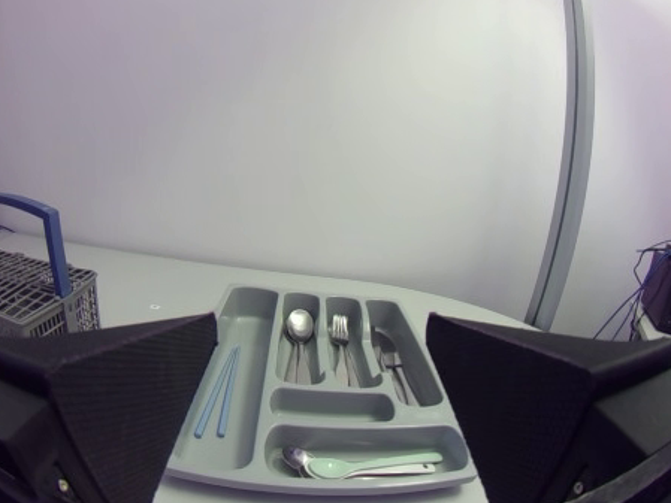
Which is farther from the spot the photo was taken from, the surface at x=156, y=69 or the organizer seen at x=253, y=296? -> It's the surface at x=156, y=69.
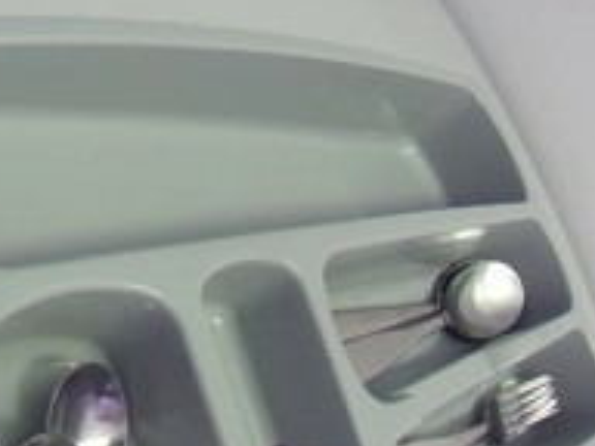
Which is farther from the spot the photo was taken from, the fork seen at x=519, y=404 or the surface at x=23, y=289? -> It's the fork seen at x=519, y=404.
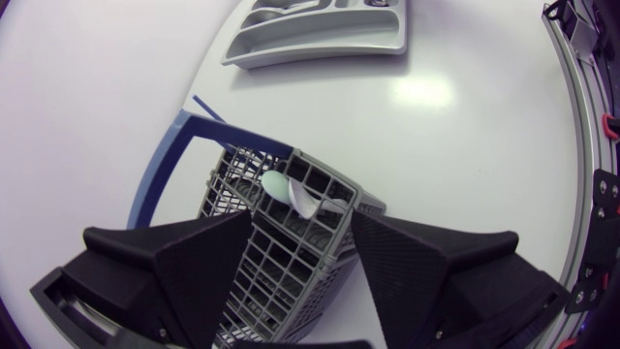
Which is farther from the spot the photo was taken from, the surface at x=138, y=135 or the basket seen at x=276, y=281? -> It's the surface at x=138, y=135.
